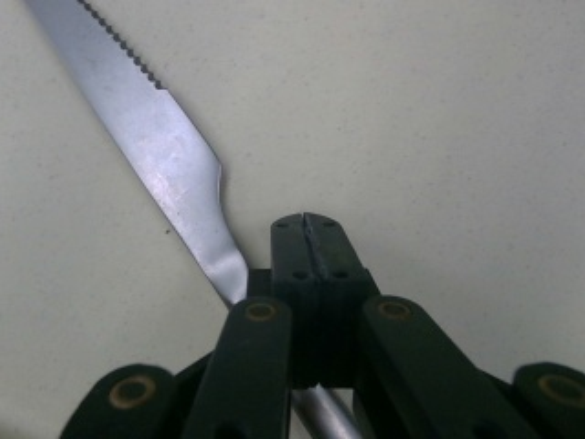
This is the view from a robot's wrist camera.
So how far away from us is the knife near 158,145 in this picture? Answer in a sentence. The distance between the camera and the knife near 158,145 comes out to 11.2 cm.
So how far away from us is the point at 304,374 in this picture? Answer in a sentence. The distance between the camera and the point at 304,374 comes out to 7.9 cm.
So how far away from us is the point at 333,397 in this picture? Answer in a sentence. The distance between the camera and the point at 333,397 comes out to 9.2 cm.
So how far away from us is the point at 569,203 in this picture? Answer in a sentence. The distance between the camera and the point at 569,203 comes out to 11.9 cm.
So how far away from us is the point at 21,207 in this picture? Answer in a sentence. The distance between the camera and the point at 21,207 comes out to 11.1 cm.
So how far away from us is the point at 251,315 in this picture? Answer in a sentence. The distance between the camera and the point at 251,315 comes out to 6.9 cm.
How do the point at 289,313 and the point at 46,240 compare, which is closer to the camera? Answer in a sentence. Of the point at 289,313 and the point at 46,240, nearest the camera position is the point at 289,313.
